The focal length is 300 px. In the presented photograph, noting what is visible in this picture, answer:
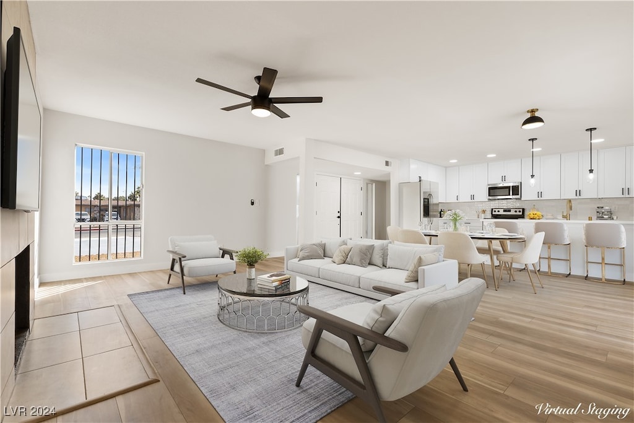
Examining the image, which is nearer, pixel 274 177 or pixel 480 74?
pixel 480 74

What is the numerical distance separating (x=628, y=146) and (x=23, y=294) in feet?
32.4

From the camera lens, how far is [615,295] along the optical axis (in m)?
4.42

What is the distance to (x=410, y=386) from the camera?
1592 millimetres

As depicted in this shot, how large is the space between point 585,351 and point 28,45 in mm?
5304

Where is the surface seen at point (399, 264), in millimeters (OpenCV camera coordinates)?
(1142, 736, 4117)

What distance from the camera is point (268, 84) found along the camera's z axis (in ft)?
9.80

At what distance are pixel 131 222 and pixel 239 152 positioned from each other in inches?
104

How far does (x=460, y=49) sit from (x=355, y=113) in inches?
75.5

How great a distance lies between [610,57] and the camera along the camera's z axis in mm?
2807

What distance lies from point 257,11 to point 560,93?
12.0ft

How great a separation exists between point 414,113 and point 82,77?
170 inches

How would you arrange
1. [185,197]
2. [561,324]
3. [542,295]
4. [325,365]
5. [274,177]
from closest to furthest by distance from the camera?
[325,365] → [561,324] → [542,295] → [185,197] → [274,177]

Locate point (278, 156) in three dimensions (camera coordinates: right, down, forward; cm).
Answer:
(-88, -126, 679)

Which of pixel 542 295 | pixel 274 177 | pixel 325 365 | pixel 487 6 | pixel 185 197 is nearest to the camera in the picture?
pixel 325 365

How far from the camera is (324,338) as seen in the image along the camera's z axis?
6.13ft

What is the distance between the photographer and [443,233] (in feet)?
15.6

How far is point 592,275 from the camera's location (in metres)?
5.71

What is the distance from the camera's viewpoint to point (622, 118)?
4484mm

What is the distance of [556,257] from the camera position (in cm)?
610

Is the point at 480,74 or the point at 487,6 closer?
the point at 487,6

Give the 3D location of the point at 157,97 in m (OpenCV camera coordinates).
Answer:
(-2.14, -1.53, 4.01)

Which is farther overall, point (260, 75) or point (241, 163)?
point (241, 163)
